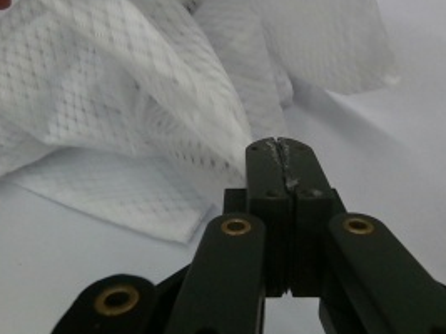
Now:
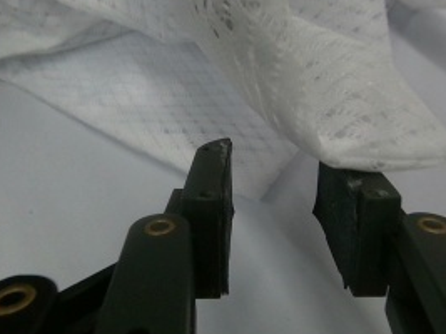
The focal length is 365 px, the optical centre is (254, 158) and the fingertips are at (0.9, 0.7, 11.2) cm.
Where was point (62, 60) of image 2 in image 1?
[44, 164]
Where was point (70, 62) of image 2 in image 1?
[52, 166]
